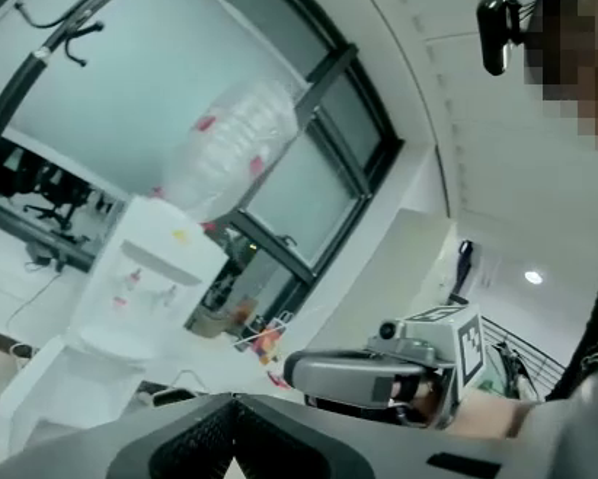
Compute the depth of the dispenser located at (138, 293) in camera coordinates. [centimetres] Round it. 47 cm
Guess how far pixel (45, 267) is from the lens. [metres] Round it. 0.50 m
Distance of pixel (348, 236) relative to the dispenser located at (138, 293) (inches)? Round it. 63 in
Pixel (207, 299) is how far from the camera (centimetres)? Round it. 148 cm
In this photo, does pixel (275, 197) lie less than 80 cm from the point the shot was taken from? no
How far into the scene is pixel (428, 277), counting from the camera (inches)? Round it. 53 in
